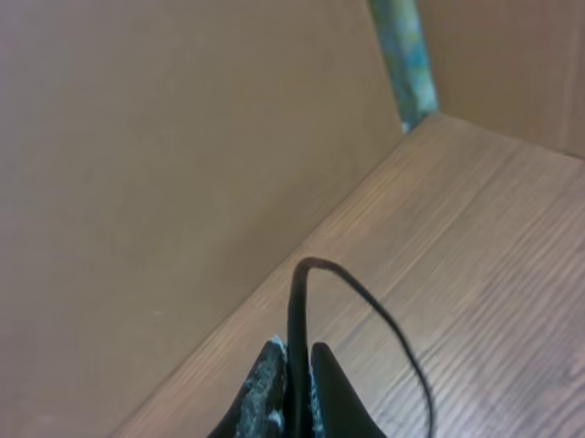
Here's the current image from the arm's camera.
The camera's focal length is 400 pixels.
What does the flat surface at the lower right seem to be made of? Wood or wood-look material
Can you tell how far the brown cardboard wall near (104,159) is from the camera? 411 millimeters
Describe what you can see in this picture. A thin, dark, curved cable-like strand rises in front of dark gripper fingers at the bottom, with a wood-grain surface and plain brown panels behind, and a strip of blue-green showing through a gap at the top.
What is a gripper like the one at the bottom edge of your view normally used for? It is normally used for grasping and holding objects.
